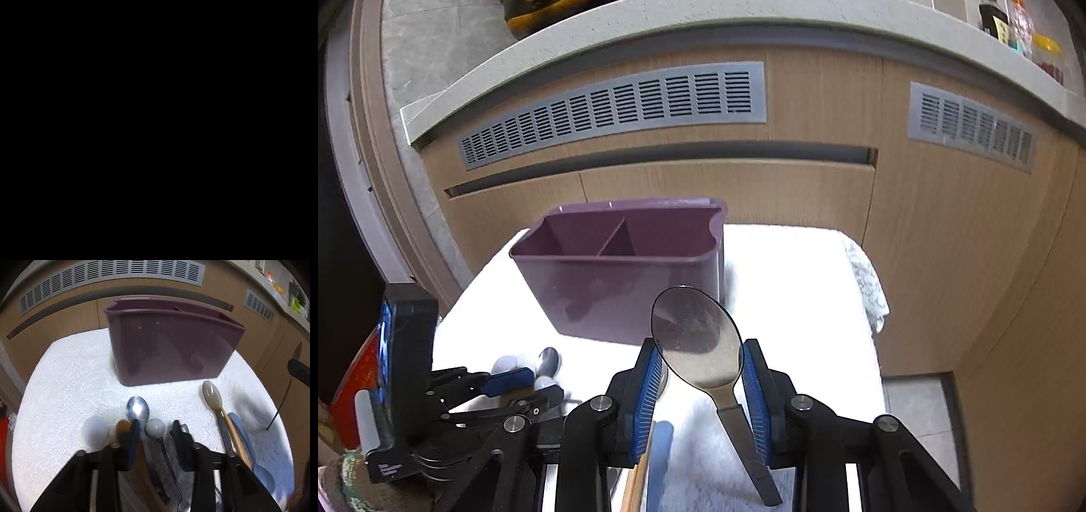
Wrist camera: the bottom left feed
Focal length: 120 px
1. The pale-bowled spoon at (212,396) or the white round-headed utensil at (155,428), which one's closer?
white round-headed utensil
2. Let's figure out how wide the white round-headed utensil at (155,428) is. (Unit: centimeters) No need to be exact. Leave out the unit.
2
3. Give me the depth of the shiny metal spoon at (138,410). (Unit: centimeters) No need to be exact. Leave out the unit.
13
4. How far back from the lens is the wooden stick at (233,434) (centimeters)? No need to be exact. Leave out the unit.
13
